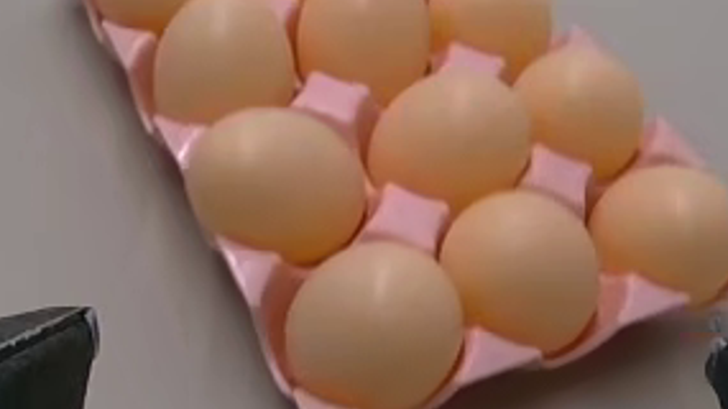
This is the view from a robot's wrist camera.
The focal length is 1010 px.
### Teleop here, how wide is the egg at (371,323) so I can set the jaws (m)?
0.039

